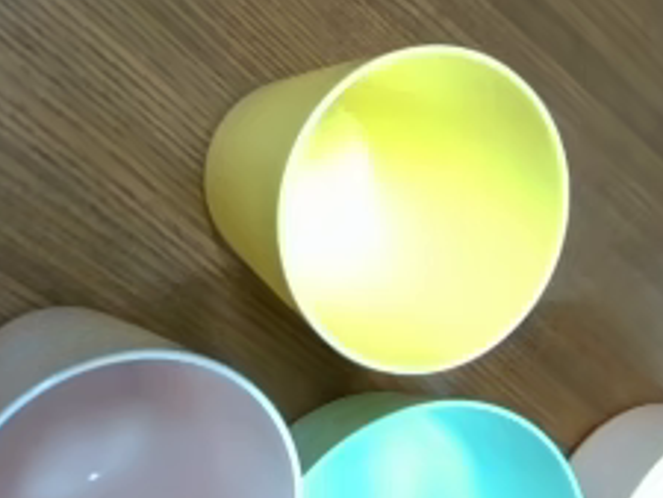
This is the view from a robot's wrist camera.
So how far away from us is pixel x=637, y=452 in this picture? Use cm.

About 33.0 cm

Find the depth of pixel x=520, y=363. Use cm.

About 34.5 cm

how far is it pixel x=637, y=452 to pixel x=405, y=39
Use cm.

About 15.9 cm

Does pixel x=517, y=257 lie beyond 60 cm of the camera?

No

